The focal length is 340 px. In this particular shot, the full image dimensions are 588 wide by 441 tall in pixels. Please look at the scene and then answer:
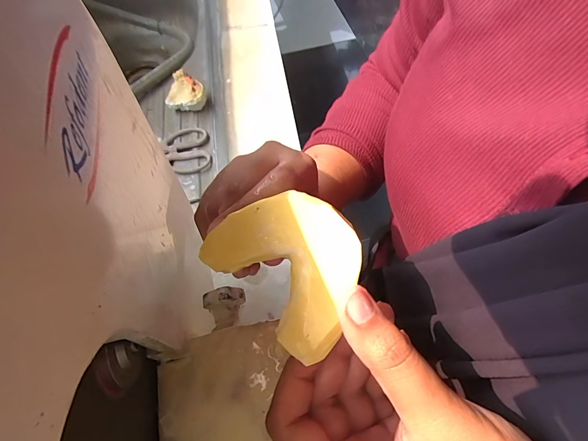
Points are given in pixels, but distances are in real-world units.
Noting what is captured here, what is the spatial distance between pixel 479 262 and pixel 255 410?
0.150 meters

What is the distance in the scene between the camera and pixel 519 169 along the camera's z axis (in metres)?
0.154

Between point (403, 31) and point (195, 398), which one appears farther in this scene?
point (403, 31)

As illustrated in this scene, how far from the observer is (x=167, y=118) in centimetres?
53.2

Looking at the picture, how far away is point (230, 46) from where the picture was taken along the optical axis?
59.8 cm

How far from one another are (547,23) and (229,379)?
0.247m

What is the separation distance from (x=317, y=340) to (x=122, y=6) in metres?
0.982

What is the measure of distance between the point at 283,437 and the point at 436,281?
106 millimetres

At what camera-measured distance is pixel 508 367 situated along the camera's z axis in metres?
0.151

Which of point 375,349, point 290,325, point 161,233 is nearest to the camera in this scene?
point 375,349

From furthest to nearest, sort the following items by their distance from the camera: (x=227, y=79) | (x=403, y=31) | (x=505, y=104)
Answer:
(x=227, y=79) > (x=403, y=31) > (x=505, y=104)

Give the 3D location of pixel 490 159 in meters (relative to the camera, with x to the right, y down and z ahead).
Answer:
(0.097, -0.030, 0.167)

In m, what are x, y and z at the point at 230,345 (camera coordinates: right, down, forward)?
(-0.041, 0.081, 0.219)

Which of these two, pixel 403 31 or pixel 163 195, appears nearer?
pixel 163 195

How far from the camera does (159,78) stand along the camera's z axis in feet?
1.854

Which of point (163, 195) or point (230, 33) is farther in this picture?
point (230, 33)

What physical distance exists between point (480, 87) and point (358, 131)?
122mm

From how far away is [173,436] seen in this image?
0.639 ft

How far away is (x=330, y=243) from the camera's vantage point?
0.452 feet

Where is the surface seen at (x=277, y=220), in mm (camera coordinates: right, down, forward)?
(-7, 0, 141)

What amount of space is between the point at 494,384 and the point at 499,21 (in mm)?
173

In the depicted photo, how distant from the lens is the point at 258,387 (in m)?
0.207

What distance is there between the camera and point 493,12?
165 millimetres
